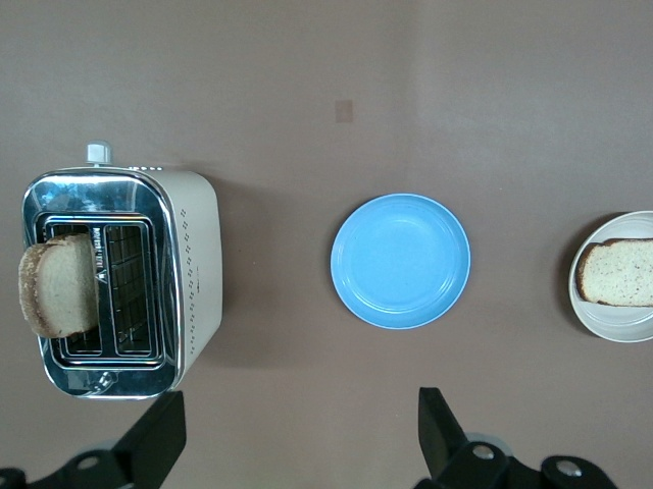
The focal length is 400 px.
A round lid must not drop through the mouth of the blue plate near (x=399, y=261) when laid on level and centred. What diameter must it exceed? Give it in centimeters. 19 cm
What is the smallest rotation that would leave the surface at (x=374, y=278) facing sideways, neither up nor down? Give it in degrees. 89 degrees
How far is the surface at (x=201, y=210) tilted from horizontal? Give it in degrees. 90 degrees
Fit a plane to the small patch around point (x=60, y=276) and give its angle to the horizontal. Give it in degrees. 78 degrees
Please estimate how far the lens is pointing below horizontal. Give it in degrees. 80 degrees
